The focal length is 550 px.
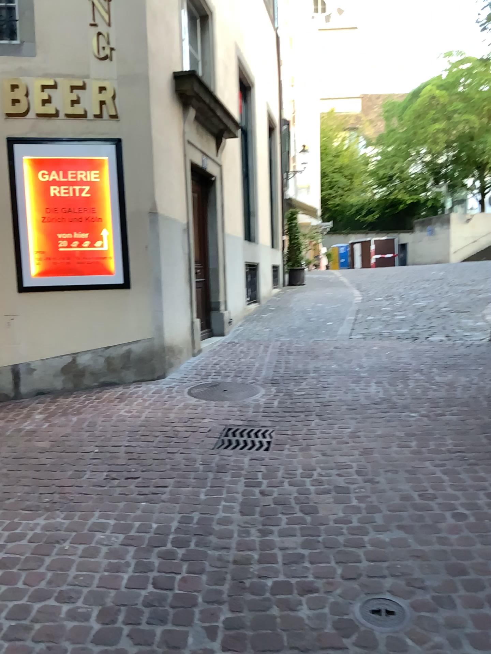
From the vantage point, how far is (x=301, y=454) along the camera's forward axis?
3518 millimetres

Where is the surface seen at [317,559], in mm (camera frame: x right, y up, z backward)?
(307, -1014, -2305)

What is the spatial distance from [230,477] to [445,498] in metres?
1.18

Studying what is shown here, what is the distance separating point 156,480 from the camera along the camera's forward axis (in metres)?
3.16

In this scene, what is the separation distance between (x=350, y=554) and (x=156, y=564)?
2.71 feet

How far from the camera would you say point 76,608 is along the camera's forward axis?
2008 mm

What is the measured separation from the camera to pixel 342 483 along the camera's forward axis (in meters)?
3.05

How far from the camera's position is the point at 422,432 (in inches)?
148

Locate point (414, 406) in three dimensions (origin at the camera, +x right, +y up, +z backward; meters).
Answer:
(1.34, -0.68, -4.31)

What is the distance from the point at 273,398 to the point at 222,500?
6.58 ft

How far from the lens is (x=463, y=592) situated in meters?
2.04

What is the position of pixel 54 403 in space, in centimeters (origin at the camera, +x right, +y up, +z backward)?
(-174, -77, -498)

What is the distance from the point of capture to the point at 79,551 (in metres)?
2.37

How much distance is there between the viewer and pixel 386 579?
7.02 ft

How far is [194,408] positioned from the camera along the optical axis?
4.68 metres

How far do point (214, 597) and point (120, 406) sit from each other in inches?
114

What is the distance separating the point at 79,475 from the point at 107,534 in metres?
0.79
